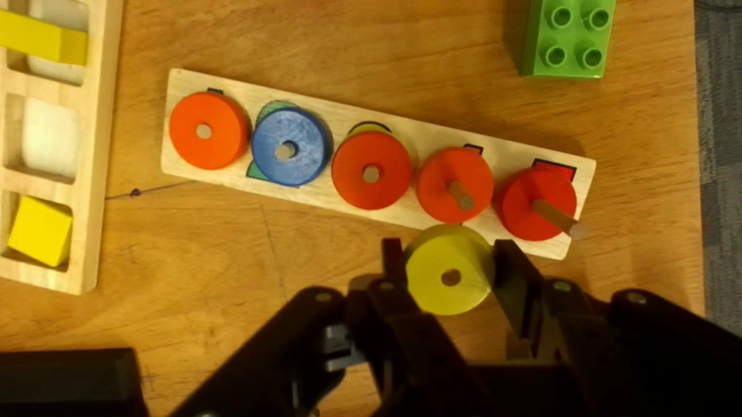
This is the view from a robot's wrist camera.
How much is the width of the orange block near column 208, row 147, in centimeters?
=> about 3.9 cm
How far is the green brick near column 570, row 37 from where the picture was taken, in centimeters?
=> about 18.9 cm
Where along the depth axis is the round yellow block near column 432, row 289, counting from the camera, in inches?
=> about 6.2 in
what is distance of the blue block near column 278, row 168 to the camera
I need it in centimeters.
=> about 21.3 cm
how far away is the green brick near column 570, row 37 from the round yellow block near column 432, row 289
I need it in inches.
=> about 5.1 in
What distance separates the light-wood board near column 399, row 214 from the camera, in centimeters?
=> about 21.8 cm
